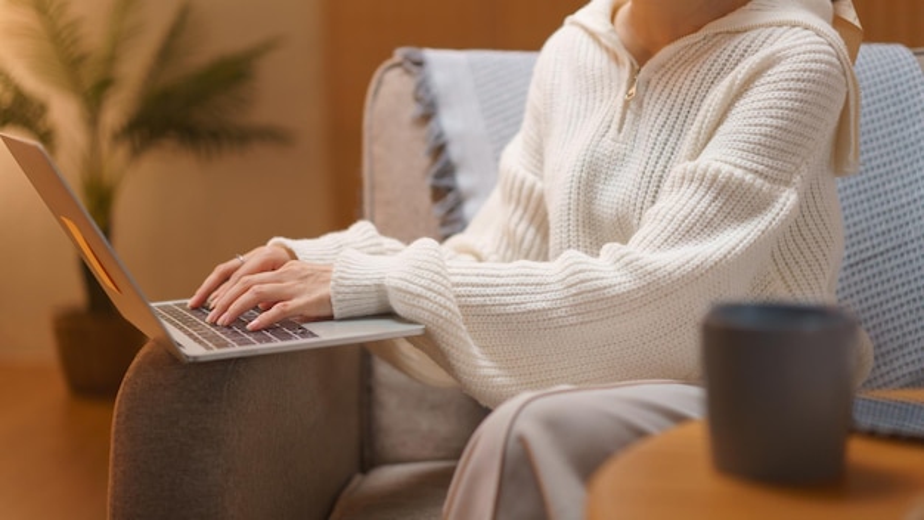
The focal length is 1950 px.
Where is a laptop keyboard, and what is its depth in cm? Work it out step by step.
Location: (231, 331)
Endpoints: (158, 315), (316, 336)
Size in the image = √((316 − 158)² + (336 − 315)²) = 159 px
Physical size ≈ 14.4 cm
Distance = focal length × physical size ÷ size in the image = 1950 × 14.4 ÷ 159 = 176.6 cm
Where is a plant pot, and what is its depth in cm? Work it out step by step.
Location: (95, 350)
Endpoints: (74, 309), (115, 392)
Size in the image = √((115 − 74)² + (392 − 309)²) = 93 px
Physical size ≈ 17.2 cm
Distance = focal length × physical size ÷ size in the image = 1950 × 17.2 ÷ 93 = 360.6 cm
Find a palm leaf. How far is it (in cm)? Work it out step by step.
Location: (202, 110)
Endpoints: (118, 138), (273, 46)
Size in the image = √((273 − 118)² + (138 − 46)²) = 180 px
Physical size ≈ 33.1 cm
Distance = focal length × physical size ÷ size in the image = 1950 × 33.1 ÷ 180 = 358.6 cm
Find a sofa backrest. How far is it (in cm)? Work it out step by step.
Location: (405, 217)
Endpoints: (390, 61), (416, 460)
Size in the image = √((416 − 390)² + (460 − 61)²) = 400 px
Physical size ≈ 45.3 cm
Distance = focal length × physical size ÷ size in the image = 1950 × 45.3 ÷ 400 = 220.8 cm
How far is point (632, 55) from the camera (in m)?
2.018
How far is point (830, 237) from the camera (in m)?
1.889
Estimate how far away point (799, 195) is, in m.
1.825
